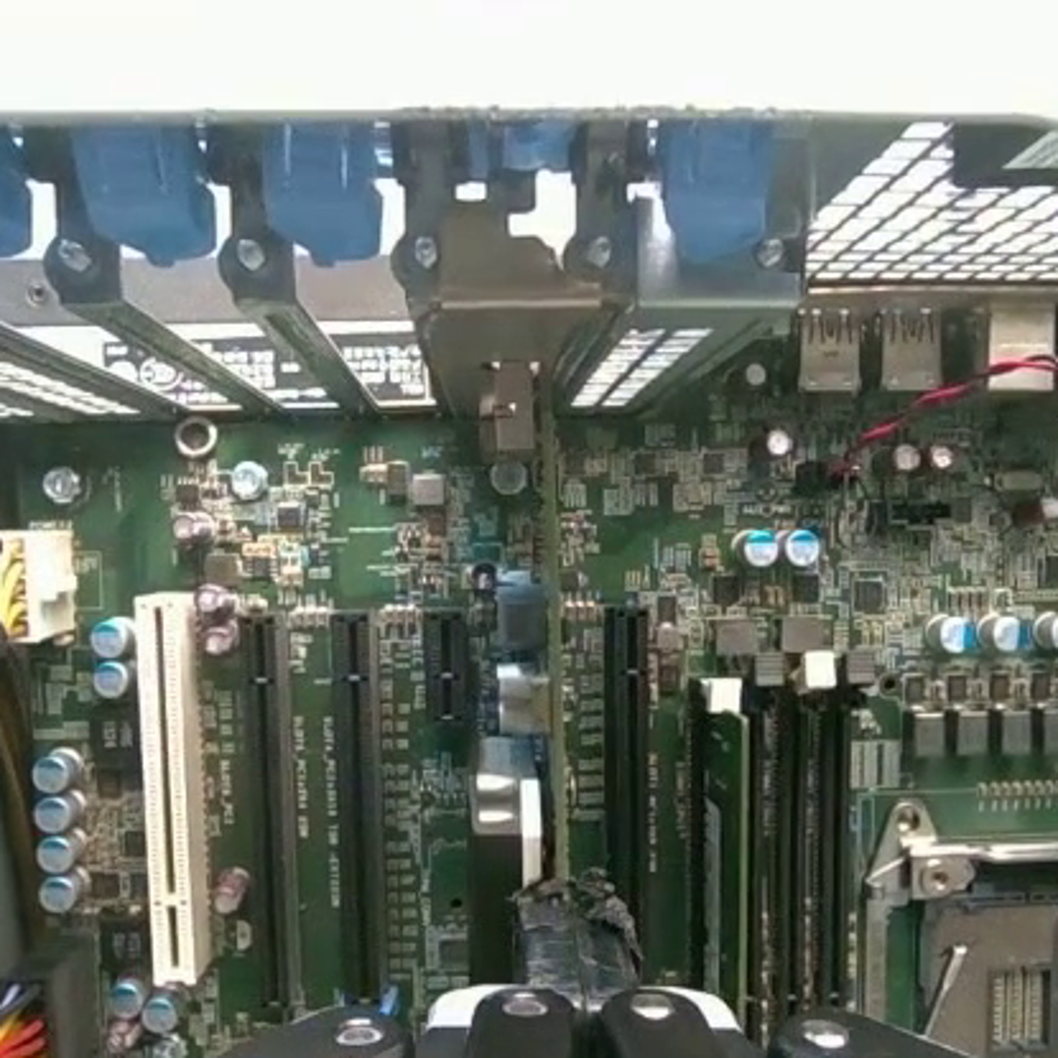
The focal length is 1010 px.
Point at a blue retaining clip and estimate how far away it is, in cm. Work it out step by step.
Location: (141, 174)
Edge pixels: (85, 204), (202, 181)
Span in the image = sqrt((202 - 85)^2 + (204 - 181)^2) = 119 px
Actual span ≈ 1.2 cm
Distance = focal length * actual span / span in the image = 1010 * 1.2 / 119 = 10.2 cm
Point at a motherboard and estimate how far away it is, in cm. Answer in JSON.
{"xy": [842, 697], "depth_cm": 22.3}
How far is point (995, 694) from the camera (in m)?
0.236
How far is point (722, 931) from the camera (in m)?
0.224
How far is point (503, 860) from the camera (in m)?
0.163
